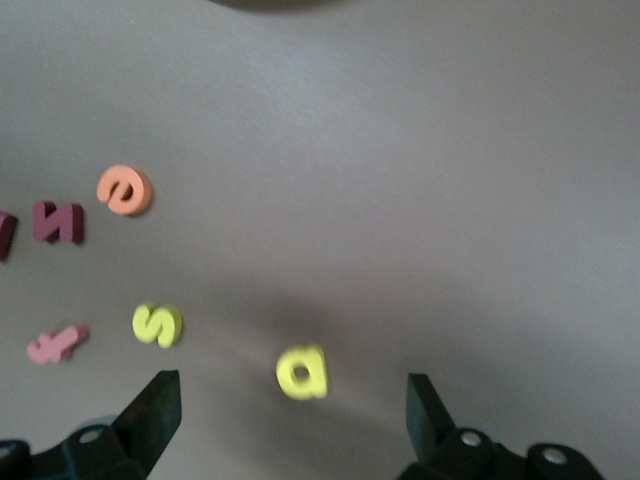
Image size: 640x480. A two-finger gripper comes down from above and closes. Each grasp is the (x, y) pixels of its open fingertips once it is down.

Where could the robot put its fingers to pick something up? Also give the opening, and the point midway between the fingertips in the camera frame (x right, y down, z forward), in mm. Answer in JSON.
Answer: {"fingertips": [[36, 247], [83, 188]], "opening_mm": 44, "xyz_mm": [-146, -13, 213]}

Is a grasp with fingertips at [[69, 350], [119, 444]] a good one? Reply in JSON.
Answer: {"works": false, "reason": "finger_hits_object"}

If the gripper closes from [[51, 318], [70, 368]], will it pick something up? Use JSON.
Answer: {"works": true}

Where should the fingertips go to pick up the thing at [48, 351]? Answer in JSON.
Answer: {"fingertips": [[52, 311], [70, 376]]}

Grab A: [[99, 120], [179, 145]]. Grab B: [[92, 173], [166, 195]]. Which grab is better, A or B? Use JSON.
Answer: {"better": "B", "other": "misses"}

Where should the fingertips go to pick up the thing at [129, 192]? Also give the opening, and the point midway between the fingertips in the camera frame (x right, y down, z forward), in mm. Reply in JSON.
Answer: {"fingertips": [[112, 220], [142, 156]], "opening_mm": 39, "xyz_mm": [-106, -28, 208]}

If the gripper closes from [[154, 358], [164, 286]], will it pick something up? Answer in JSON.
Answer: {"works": true}

